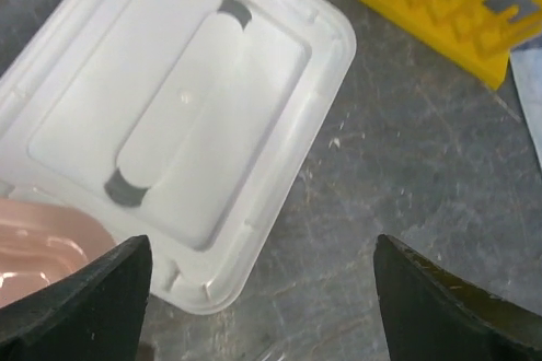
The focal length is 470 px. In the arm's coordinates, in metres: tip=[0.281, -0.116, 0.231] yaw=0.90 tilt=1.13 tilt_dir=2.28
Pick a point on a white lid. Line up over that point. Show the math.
White lid: pixel (187, 55)
Spot straight below the gripper: (154, 271)
Error right in the picture: about 0.018 m
Error up in the picture: about 0.173 m
Picture right, in the arm's axes = (cos(yaw), sin(yaw)) = (cos(0.90), sin(0.90)) = (0.622, 0.783)
Picture up, in the arm's axes = (-sin(yaw), cos(yaw)) = (-0.783, 0.622)
Move = error right * picture right + error up * picture up = 0.018 * (0.622, 0.783) + 0.173 * (-0.783, 0.622) = (-0.124, 0.122) m
Target = tip + move = (0.281, -0.116) + (-0.124, 0.122) = (0.157, 0.006) m
Distance to move = sqrt((-0.124)^2 + 0.122^2) = 0.174 m
Lined up before the move (within 0.02 m)? 0.174 >= 0.02, so no
